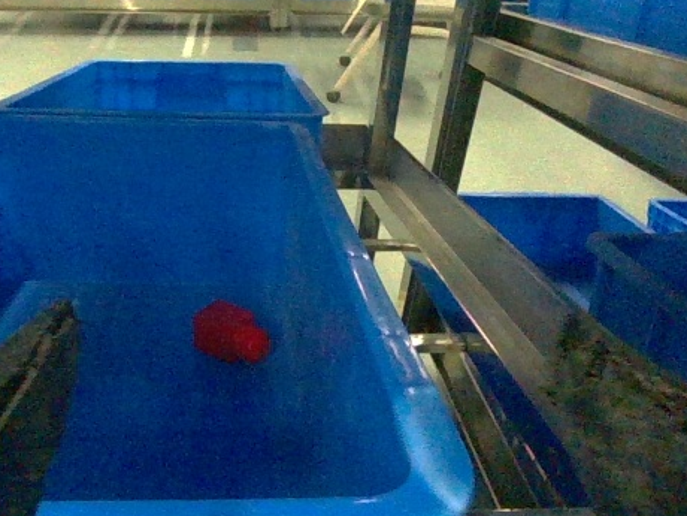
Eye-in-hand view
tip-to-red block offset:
Left 1.5 inches / down 10.1 inches / forward 10.5 inches.
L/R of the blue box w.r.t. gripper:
Right.
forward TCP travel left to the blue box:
1.2 inches.
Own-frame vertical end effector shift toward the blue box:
Down.
